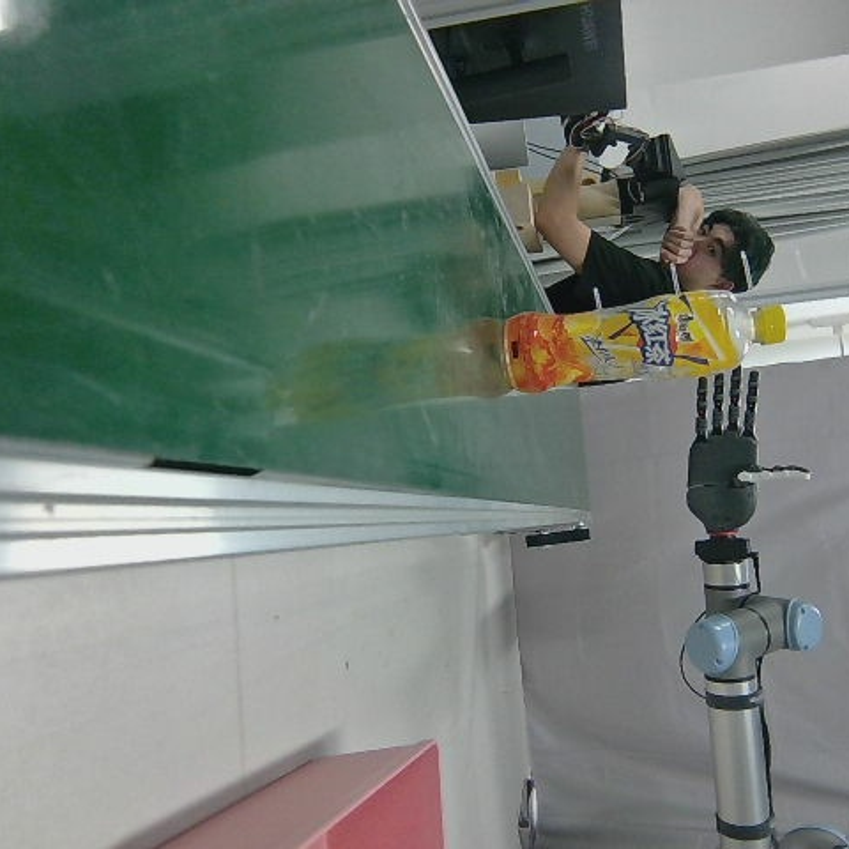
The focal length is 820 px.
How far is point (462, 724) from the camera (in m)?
1.179
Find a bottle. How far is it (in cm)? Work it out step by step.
Location: (690, 335)
Edges: (641, 304), (648, 376)
Span in the image = √((648 - 641)² + (376 - 304)²) = 72 px
Real span ≈ 5.9 cm
Distance = focal length · real span / span in the image = 820 · 5.9 / 72 = 67.2 cm
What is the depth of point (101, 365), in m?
0.154
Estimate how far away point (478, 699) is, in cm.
129.6
